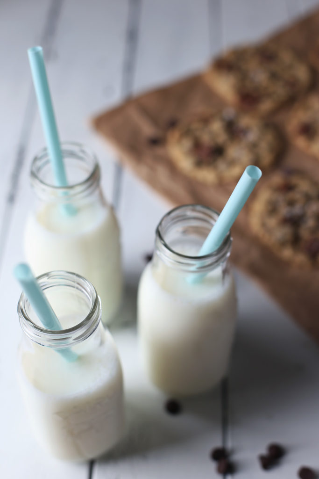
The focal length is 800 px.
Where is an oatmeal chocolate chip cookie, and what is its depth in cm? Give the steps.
Location: (222, 145)
Endpoints: (167, 150), (281, 140)
Span in pixels = sqrt((281 - 167)**2 + (150 - 140)**2) = 114 px
Real span ~ 10.2 cm
Distance from the camera = focal length * real span / span in pixels = 800 * 10.2 / 114 = 71.6 cm
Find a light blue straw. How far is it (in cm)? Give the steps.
Location: (47, 119)
Endpoints: (33, 46), (67, 213)
Span in pixels = sqrt((67 - 33)**2 + (213 - 46)**2) = 170 px
Real span ~ 10.3 cm
Distance from the camera = focal length * real span / span in pixels = 800 * 10.3 / 170 = 48.5 cm
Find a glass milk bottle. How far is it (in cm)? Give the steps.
Location: (186, 305)
Endpoints: (185, 394), (191, 204)
Span in pixels = sqrt((191 - 185)**2 + (394 - 204)**2) = 190 px
Real span ~ 12.3 cm
Distance from the camera = focal length * real span / span in pixels = 800 * 12.3 / 190 = 51.8 cm
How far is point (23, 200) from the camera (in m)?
0.676
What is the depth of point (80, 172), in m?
0.556
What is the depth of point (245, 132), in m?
0.723
